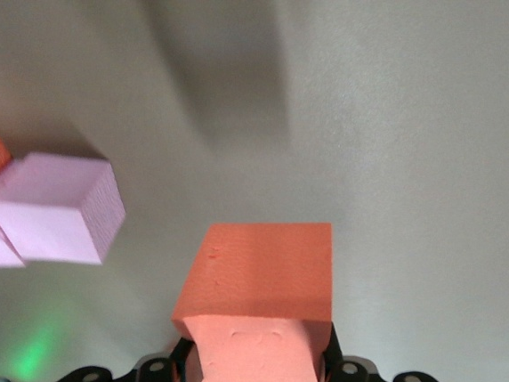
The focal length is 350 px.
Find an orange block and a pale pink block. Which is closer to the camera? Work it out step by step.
Orange block: at (252, 307), depth ≈ 12.2 cm
Pale pink block: at (60, 211), depth ≈ 23.6 cm
Compare the depths: 12.2 < 23.6
Closer to the camera: orange block
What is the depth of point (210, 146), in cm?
26.5
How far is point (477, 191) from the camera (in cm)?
29.0
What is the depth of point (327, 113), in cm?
24.5
